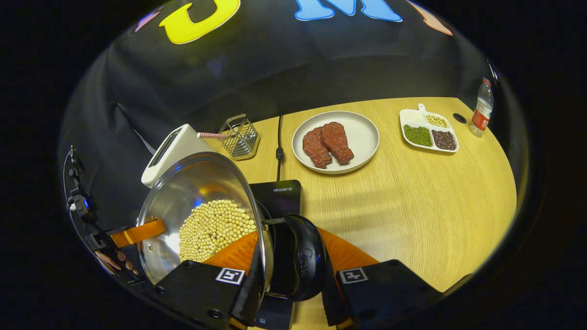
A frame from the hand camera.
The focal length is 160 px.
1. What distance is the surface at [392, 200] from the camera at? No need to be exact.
about 24 centimetres
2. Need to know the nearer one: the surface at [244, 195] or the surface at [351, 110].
the surface at [244, 195]
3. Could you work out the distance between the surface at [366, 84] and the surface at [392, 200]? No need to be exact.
about 43 centimetres
